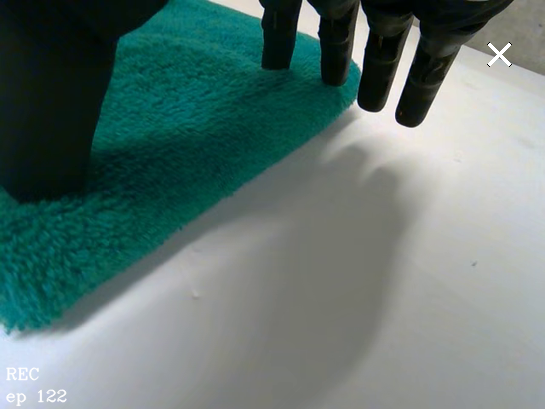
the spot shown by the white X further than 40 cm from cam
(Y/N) Y
